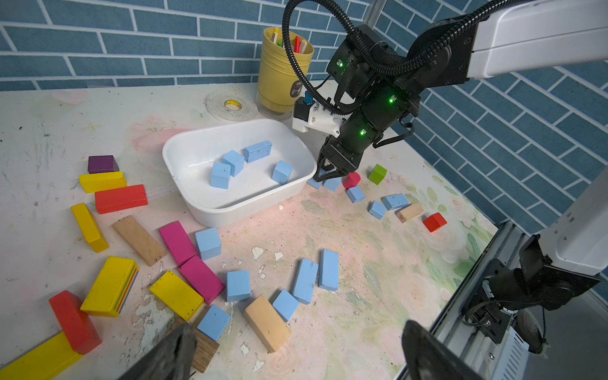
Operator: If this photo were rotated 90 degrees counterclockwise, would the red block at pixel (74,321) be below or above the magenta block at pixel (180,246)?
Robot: below
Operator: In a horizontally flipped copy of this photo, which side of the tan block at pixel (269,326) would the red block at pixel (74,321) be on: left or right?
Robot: right
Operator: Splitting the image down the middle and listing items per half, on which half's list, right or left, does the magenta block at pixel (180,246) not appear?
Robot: right
